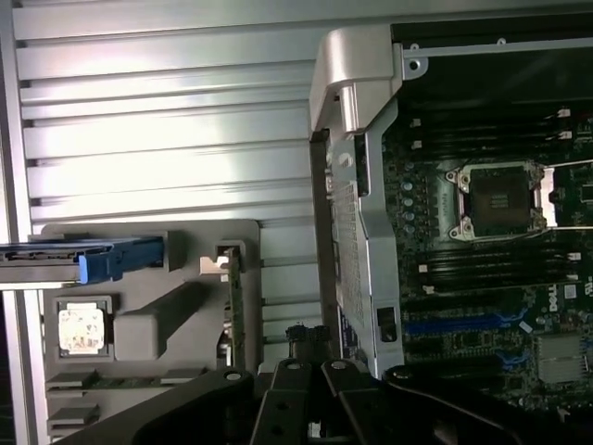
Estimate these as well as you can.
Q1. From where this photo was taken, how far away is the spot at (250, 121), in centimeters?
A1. It's roughly 36.8 cm from the lens.

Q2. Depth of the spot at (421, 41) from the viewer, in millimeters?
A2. It's about 203 mm away.

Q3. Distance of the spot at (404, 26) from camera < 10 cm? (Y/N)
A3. N.

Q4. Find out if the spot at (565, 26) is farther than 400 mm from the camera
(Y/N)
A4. N.

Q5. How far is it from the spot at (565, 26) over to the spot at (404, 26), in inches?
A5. Somewhere around 3.6 in.

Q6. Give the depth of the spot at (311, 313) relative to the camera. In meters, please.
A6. Depth: 0.374 m.

